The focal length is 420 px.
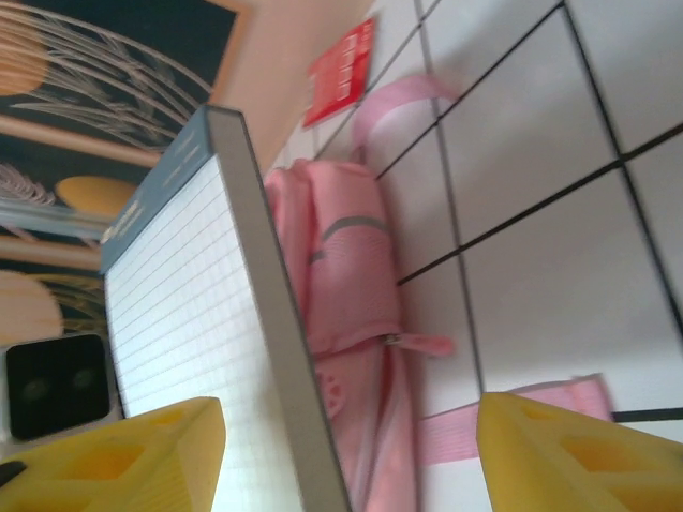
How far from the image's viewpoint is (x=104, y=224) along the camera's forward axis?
0.874 m

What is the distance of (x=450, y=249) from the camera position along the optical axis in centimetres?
26.5

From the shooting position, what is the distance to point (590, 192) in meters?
0.188

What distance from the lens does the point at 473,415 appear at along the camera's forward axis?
0.228 meters

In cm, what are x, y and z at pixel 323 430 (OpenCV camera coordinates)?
(-0.4, 3.9, 9.4)

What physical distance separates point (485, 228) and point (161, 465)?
21.5 cm

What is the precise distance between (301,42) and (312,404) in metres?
0.508

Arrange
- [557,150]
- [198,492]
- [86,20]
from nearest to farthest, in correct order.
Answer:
1. [198,492]
2. [557,150]
3. [86,20]

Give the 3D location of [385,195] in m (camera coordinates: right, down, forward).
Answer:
(0.036, -0.049, 0.345)

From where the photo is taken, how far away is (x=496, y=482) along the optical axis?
0.269 feet

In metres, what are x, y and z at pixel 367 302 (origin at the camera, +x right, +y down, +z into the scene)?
(0.016, 0.030, 0.269)

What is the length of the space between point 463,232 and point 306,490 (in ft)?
0.648

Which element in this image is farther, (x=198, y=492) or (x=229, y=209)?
(x=229, y=209)

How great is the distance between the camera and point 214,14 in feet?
1.561

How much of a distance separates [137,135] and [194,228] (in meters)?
0.635

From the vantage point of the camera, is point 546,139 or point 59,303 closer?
point 546,139

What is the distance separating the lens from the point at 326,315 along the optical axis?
0.279 metres

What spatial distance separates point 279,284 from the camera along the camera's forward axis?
0.332 feet

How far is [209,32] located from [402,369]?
0.452m

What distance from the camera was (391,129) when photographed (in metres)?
0.354

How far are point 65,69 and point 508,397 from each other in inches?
25.78

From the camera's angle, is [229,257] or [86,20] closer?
[229,257]

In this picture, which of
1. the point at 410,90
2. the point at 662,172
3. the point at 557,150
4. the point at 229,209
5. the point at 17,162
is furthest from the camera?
the point at 17,162
